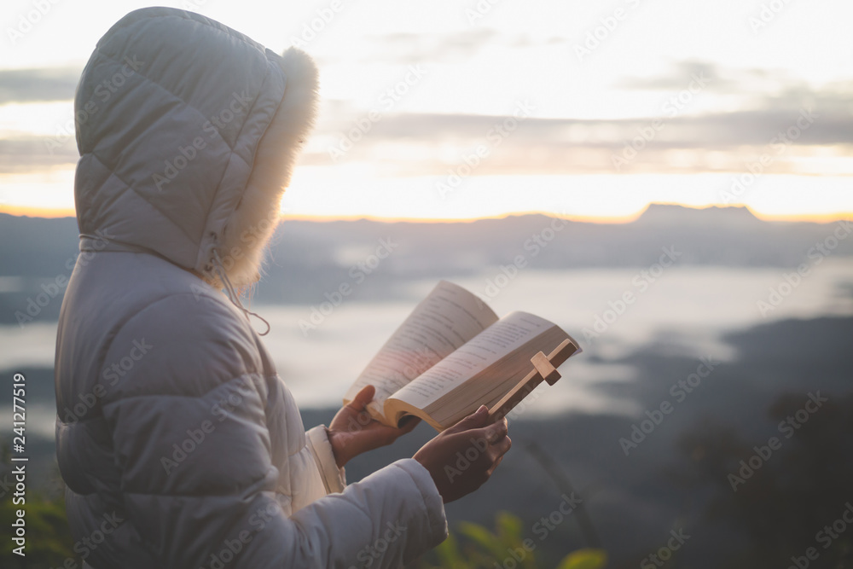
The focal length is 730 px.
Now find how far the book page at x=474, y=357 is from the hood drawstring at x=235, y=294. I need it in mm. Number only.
289
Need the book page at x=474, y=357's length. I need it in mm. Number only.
195
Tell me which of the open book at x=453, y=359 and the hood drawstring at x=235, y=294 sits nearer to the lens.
hood drawstring
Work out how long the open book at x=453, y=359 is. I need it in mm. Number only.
273
